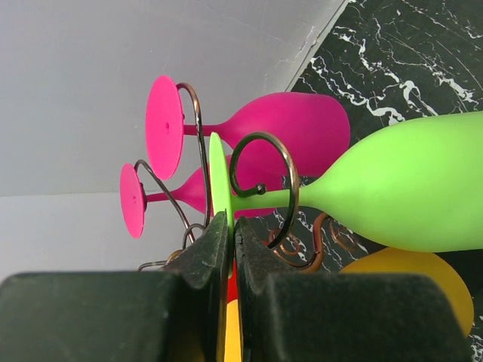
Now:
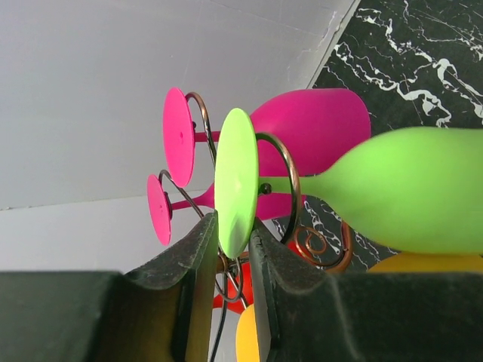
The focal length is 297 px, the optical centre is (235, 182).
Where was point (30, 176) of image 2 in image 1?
out of view
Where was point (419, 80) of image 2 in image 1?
[386, 98]
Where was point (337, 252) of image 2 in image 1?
[302, 257]
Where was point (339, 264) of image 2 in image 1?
[311, 265]
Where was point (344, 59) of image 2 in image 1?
[319, 72]
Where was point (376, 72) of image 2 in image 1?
[349, 87]
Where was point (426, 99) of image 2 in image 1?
[392, 116]
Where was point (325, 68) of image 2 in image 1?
[301, 79]
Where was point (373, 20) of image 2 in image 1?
[348, 39]
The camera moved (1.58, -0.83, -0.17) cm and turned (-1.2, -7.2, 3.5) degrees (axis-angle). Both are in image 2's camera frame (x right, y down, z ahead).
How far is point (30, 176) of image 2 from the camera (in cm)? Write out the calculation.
Match in image 1: out of view, so can't triangulate
Depth ≈ 51.3 cm
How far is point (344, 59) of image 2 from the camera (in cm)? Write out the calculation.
Match in image 1: (319, 72)
Lens distortion: small
Corrected for the turn = (319, 72) rotated by (1.2, 7.2, -3.5) degrees = (354, 53)
Disparity in x = 354 - 344 = 10 px
Pixels from centre = 354 - 235 = 119 px
Depth = (focal length * move right - pixels from centre * move ahead) / disparity = (297 * 1.58 - 119 * (-0.17)) / 10 = (469.26 - (-20.23)) / 10 = 489.49 / 10 = 48.9 cm
